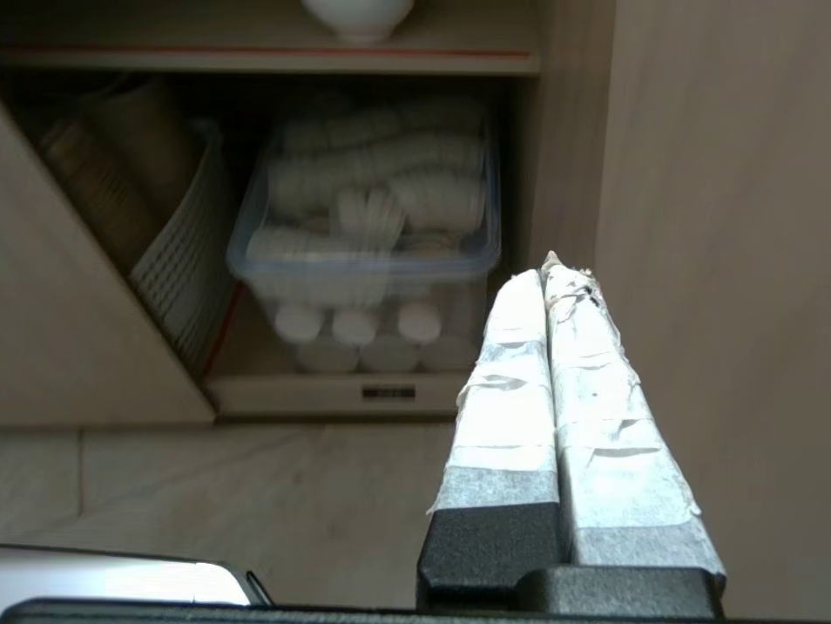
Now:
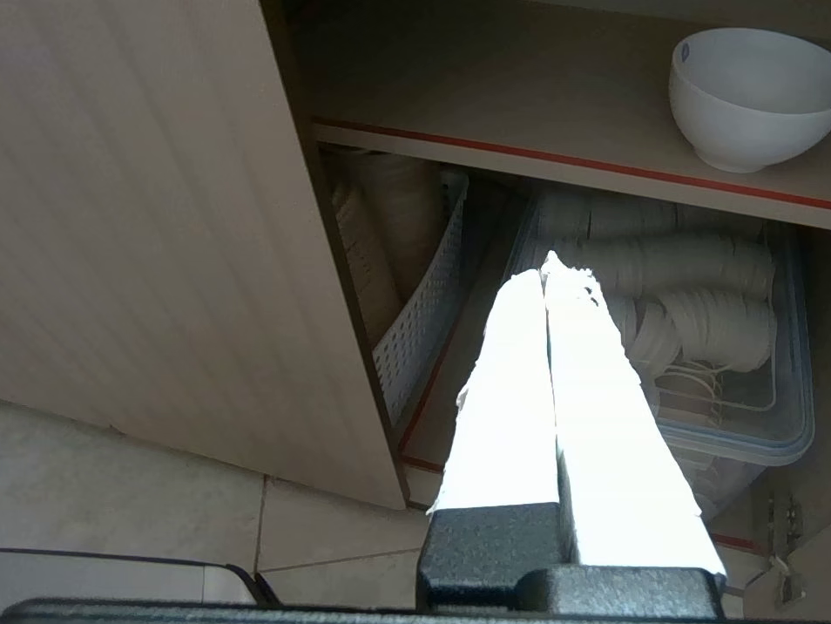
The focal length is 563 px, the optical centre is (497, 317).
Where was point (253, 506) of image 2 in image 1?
[71, 462]
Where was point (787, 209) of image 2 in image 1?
[403, 63]
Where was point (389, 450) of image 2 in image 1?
[168, 348]
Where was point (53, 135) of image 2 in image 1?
out of view
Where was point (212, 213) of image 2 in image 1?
out of view
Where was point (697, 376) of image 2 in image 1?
[432, 242]
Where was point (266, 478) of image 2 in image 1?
[81, 435]
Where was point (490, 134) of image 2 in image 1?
[168, 42]
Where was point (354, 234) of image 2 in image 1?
[86, 159]
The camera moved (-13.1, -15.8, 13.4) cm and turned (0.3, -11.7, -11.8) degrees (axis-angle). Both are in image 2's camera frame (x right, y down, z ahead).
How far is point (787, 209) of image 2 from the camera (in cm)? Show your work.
Match in image 1: (403, 63)
Lens distortion: small
Corrected for the turn = (403, 63) rotated by (-0.3, 11.7, 11.8) degrees = (571, 65)
Disparity in x = 571 - 787 = -216 px
Pixels from centre = 571 - 497 = 74 px
Depth = (focal length * move right - pixels from centre * move ahead) / disparity = (563 * (-13.1) - 74 * 13.4) / (-216) = (-7375.3 - 991.6) / (-216) = -8366.9 / (-216) = 38.7 cm
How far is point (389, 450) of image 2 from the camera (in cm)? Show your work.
Match in image 1: (168, 348)
Lens distortion: small
Corrected for the turn = (168, 348) rotated by (-0.3, 11.7, 11.8) degrees = (307, 297)
Disparity in y = 297 - 450 = -153 px
Pixels from centre = 297 - 317 = -20 px
Depth = (focal length * move down - pixels from centre * move ahead) / disparity = (563 * (-15.8) - (-20) * 13.4) / (-153) = (-8895.4 - (-268)) / (-153) = -8627.4 / (-153) = 56.4 cm
